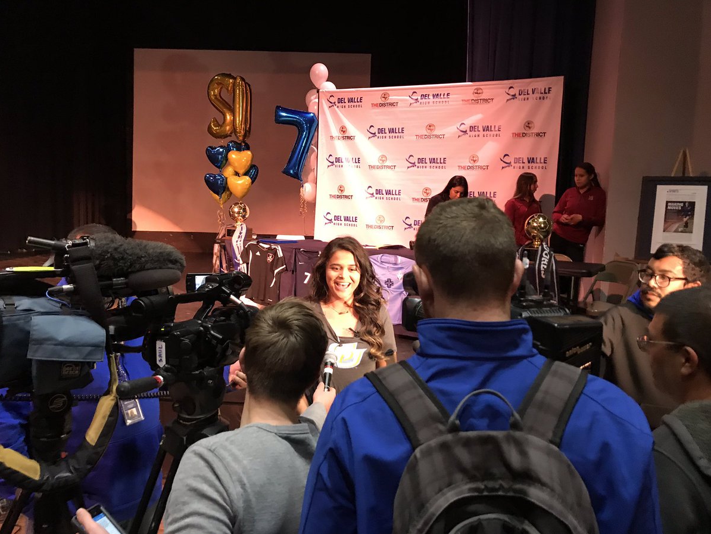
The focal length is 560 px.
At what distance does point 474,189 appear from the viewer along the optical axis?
5.09 meters

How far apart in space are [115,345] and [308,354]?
1.72 ft

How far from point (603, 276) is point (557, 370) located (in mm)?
2981

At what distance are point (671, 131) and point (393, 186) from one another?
235 cm

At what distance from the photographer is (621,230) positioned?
14.0 feet

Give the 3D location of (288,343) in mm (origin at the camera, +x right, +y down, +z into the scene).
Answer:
(-125, 143, 1038)

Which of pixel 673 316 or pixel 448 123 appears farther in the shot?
pixel 448 123

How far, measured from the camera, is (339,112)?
561 centimetres

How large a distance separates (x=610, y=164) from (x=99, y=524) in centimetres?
417

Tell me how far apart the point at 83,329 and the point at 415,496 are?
791mm

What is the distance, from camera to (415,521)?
617 millimetres

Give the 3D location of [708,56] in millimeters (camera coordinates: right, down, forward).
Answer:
(2511, -1494, 3960)

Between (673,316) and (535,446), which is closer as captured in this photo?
(535,446)

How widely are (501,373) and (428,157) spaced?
15.5 feet

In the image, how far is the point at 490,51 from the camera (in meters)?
5.47

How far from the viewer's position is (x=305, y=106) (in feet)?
25.0

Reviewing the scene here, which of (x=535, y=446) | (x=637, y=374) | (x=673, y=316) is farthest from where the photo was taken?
(x=637, y=374)

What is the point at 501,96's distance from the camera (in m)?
4.92

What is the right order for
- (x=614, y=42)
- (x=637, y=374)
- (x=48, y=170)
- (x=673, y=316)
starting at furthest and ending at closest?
(x=48, y=170) → (x=614, y=42) → (x=637, y=374) → (x=673, y=316)

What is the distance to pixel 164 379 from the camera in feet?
3.92

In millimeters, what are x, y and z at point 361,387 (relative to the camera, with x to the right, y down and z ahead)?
(8, 151, 703)

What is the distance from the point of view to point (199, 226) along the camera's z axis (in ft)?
26.0

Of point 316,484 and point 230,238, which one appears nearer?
point 316,484
